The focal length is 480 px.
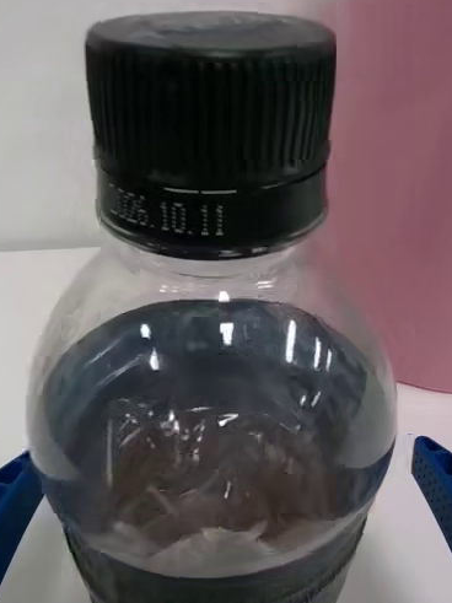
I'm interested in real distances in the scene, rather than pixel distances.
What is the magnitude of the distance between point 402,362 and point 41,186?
26.8cm

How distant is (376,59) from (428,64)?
2.3 centimetres

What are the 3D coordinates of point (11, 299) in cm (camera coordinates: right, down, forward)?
(-14.2, -0.1, 32.3)

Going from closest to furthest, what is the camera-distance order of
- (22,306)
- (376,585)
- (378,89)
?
(376,585) → (378,89) → (22,306)

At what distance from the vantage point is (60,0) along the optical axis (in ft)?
0.932

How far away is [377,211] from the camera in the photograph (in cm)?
22.0

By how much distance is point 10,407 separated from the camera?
9.74 inches

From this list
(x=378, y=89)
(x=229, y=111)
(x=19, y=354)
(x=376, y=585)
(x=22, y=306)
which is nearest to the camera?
(x=229, y=111)

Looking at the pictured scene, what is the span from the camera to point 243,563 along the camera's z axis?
7.9cm

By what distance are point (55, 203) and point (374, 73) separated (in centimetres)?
24.4

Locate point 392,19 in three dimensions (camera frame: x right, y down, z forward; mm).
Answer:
(61, -104, 179)

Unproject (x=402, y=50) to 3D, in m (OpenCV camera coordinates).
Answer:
(0.066, -0.093, 0.180)

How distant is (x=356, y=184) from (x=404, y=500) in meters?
0.143

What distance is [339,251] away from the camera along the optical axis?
0.832 feet

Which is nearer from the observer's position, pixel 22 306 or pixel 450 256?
pixel 450 256

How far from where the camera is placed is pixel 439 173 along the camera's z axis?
19.3 cm

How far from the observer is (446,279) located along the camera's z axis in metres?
0.215

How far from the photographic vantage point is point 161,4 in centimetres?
28.8

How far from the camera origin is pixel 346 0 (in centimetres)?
20.4

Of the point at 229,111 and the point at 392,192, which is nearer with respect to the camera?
the point at 229,111

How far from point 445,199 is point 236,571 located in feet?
0.562

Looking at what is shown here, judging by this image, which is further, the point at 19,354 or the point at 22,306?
the point at 22,306

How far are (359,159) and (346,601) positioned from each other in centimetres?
18.0
